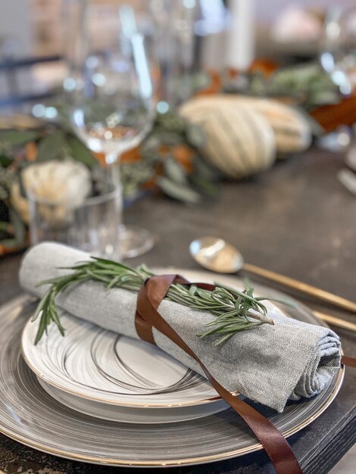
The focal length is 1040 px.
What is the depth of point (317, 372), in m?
0.718
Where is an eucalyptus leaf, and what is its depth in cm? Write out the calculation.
Pixel: (178, 191)
Edge pixels: (157, 181), (199, 201)
Size in the image = √((199 − 157)² + (201 − 181)²) = 47 px
Actual size ≈ 5.2 cm
Depth = focal length × actual size ÷ size in the image = 1040 × 5.2 ÷ 47 = 115.1 cm
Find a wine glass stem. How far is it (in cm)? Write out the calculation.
Pixel: (115, 176)
Edge pixels: (110, 154), (121, 224)
Size in the image = √((121 − 110)² + (224 − 154)²) = 71 px
Actual size ≈ 6.9 cm
Depth = focal length × actual size ÷ size in the image = 1040 × 6.9 ÷ 71 = 101.1 cm
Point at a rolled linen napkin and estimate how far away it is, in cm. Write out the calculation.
Pixel: (229, 363)
Edge pixels: (20, 272), (329, 378)
Size in the image = √((329 − 20)² + (378 − 272)²) = 327 px
Actual size ≈ 22.8 cm
Depth = focal length × actual size ÷ size in the image = 1040 × 22.8 ÷ 327 = 72.5 cm
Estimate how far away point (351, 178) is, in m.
1.234
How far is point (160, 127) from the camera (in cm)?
118.7
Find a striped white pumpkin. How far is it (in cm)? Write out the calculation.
Pixel: (275, 115)
Edge pixels: (195, 98), (310, 136)
Size in the image = √((310 − 195)² + (136 − 98)²) = 121 px
Actual size ≈ 14.8 cm
Depth = focal length × actual size ÷ size in the image = 1040 × 14.8 ÷ 121 = 127.2 cm
